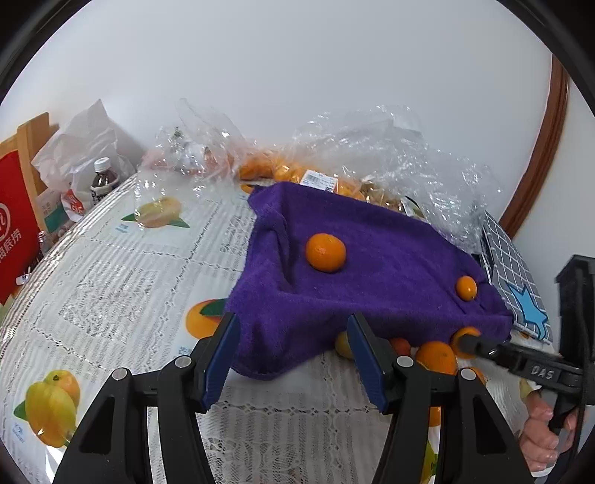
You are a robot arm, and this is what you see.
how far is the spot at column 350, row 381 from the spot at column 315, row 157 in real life 37 cm
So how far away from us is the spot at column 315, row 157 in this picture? 39 cm
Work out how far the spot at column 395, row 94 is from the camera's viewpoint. 34 cm
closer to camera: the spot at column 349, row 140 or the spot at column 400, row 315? the spot at column 400, row 315
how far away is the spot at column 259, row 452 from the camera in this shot 10 cm
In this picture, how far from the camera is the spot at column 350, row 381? 15 cm
